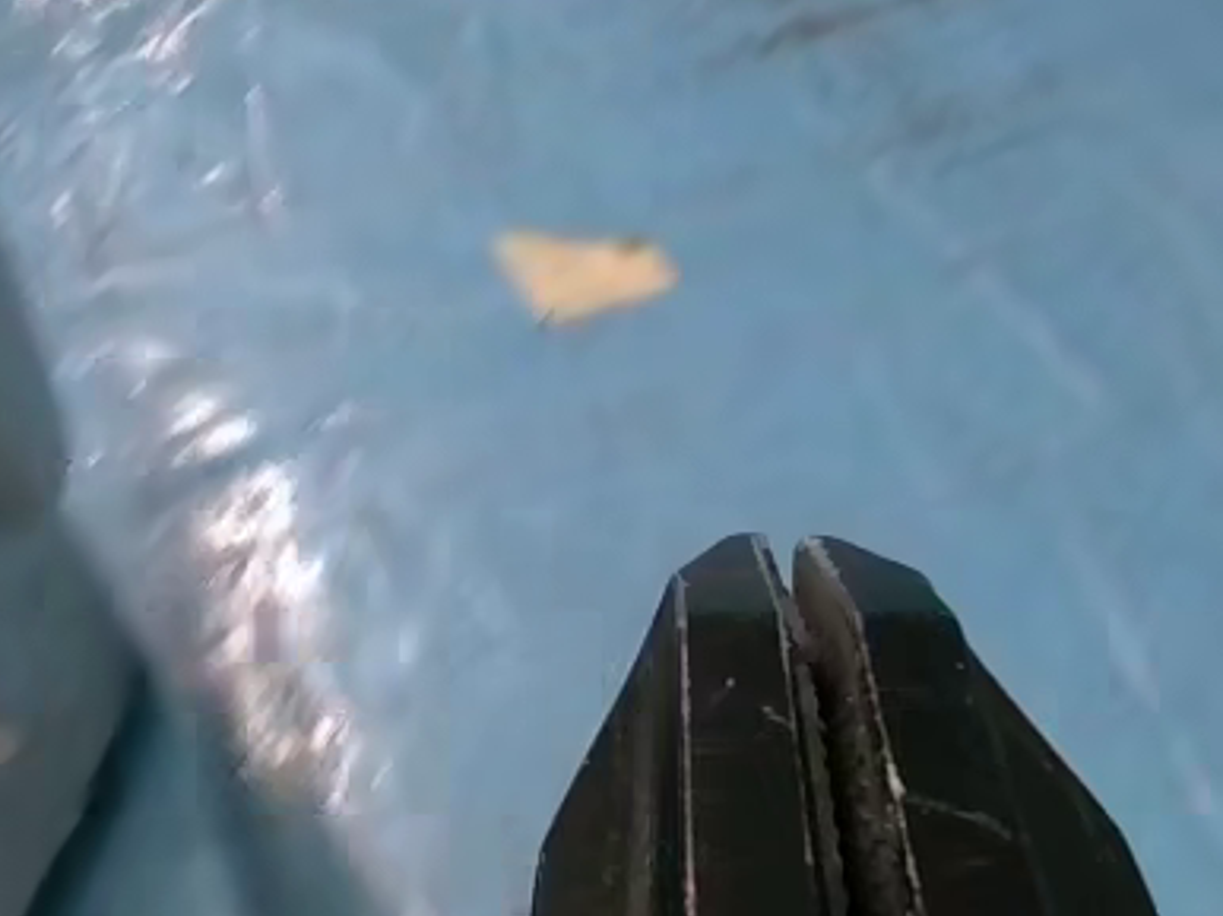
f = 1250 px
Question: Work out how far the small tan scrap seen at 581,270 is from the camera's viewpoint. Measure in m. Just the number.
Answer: 0.219

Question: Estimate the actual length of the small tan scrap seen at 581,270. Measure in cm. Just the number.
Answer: 3.0

